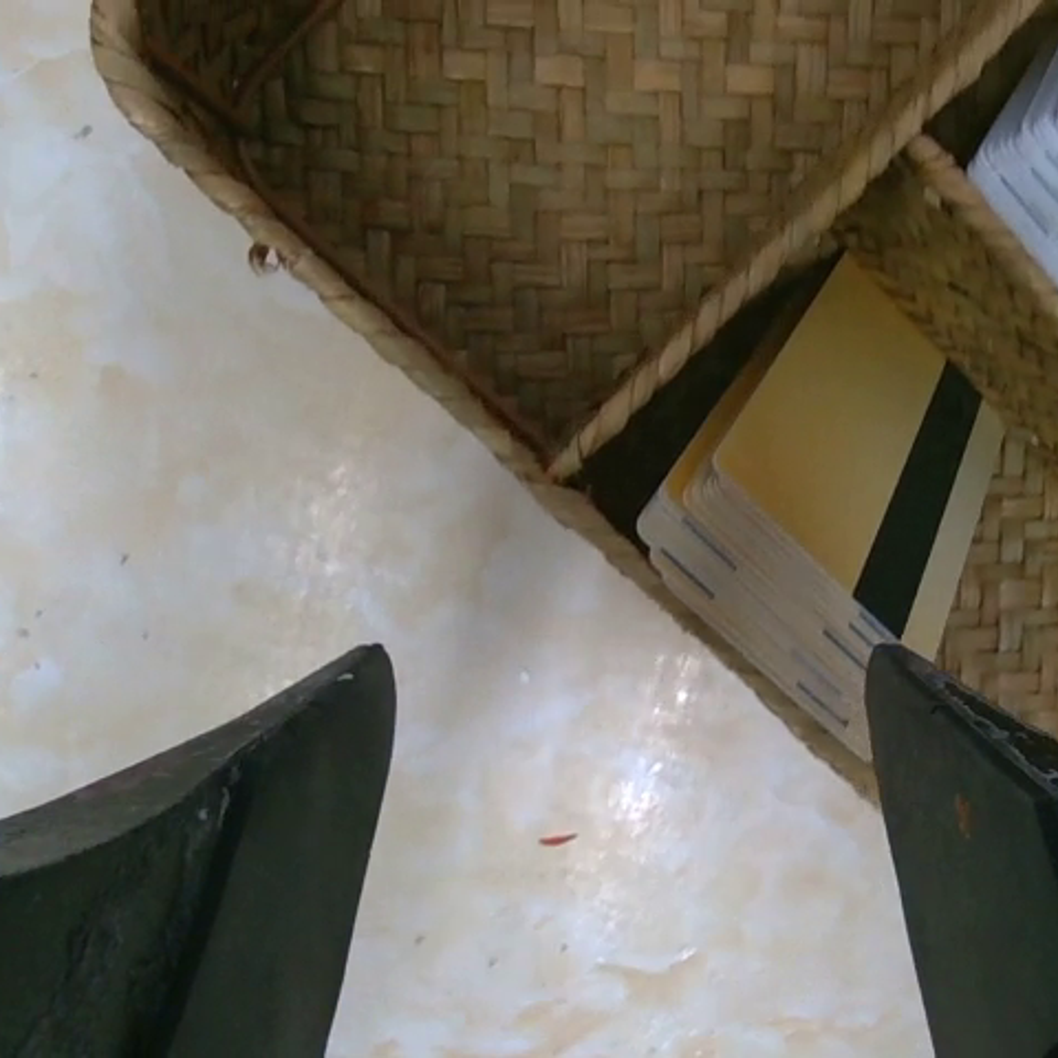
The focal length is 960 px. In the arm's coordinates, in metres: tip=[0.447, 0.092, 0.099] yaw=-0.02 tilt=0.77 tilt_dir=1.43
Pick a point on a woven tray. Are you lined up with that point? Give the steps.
Woven tray: at (547, 181)
Where the gripper would land, going straight down: (598, 588)
Gap right in the picture ≈ -0.011 m
Gap up in the picture ≈ 0.091 m
Picture right, in the arm's axes = (cos(yaw), sin(yaw)) = (cos(-0.02), sin(-0.02)) = (1.000, -0.020)
Picture up, in the arm's axes = (-sin(yaw), cos(yaw)) = (0.020, 1.000)
Move = gap right × picture right + gap up × picture up = -0.011 × (1.000, -0.020) + 0.091 × (0.020, 1.000) = (-0.009, 0.091) m
Goal = tip + move = (0.447, 0.092) + (-0.009, 0.091) = (0.438, 0.183) m
Length of the move = √((-0.009)² + 0.091²) = 0.091 m
Lined up (within 0.02 m)? 0.091 ≥ 0.02, so no
